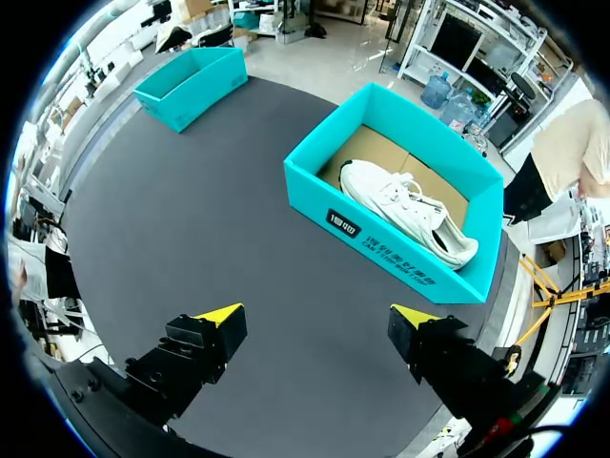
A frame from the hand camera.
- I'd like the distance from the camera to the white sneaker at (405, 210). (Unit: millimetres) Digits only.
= 292
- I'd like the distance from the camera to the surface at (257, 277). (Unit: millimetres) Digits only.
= 346
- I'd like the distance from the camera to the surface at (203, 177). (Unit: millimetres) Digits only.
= 394
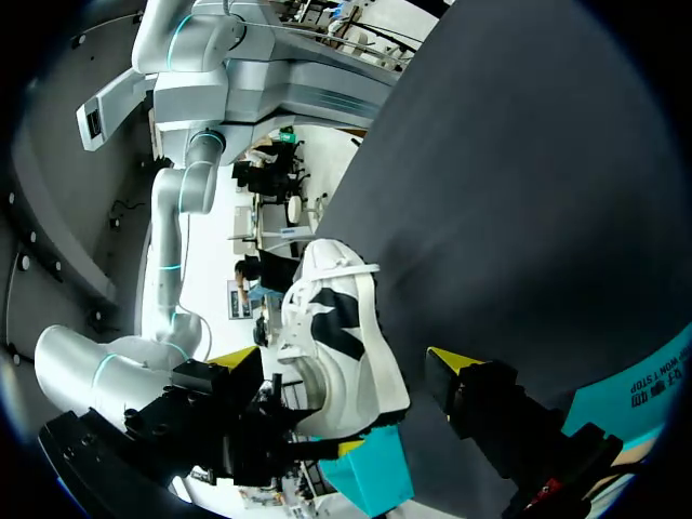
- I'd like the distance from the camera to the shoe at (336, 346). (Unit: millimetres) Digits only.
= 229
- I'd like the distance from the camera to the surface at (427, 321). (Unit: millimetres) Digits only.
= 387
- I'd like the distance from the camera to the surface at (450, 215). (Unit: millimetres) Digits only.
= 335
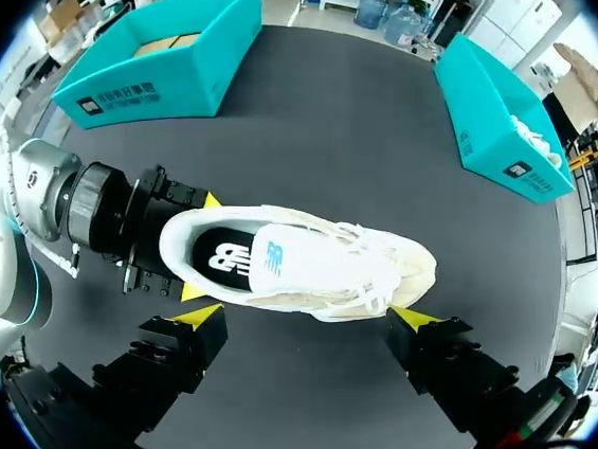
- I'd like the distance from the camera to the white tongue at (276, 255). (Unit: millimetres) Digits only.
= 173
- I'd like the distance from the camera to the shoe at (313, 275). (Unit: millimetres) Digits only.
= 172
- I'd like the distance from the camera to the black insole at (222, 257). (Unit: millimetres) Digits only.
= 218
